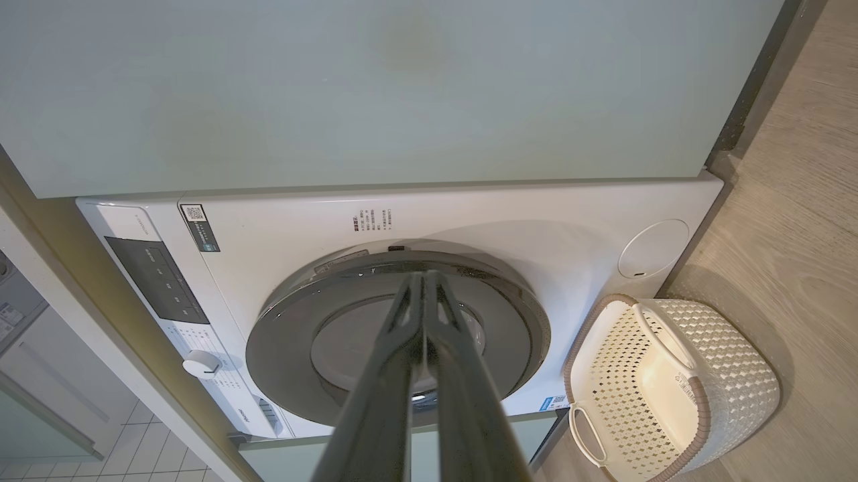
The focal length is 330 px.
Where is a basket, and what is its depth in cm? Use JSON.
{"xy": [674, 390], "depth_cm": 53.2}
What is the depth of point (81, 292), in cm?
37.6
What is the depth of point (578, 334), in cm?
57.7
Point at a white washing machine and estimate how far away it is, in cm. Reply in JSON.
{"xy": [266, 270], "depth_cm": 40.3}
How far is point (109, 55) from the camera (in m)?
0.25
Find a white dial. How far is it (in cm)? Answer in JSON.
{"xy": [201, 363], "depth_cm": 49.0}
